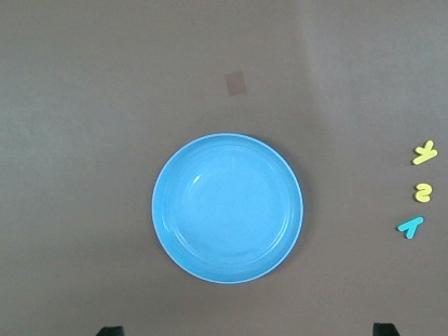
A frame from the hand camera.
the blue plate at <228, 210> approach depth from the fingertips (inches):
16
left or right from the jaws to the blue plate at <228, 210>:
left
